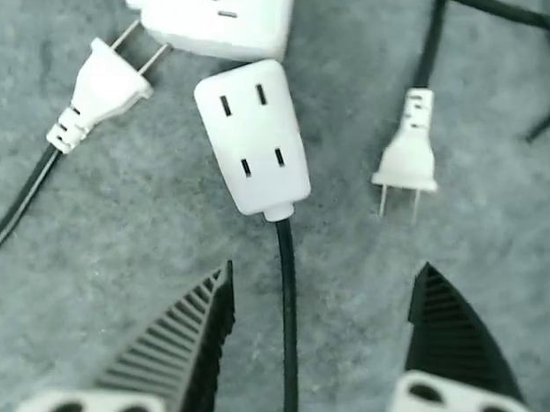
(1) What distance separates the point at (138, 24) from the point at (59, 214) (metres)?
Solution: 0.08 m.
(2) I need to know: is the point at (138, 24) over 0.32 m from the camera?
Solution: No.
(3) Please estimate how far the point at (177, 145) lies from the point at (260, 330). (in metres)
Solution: 0.08 m.
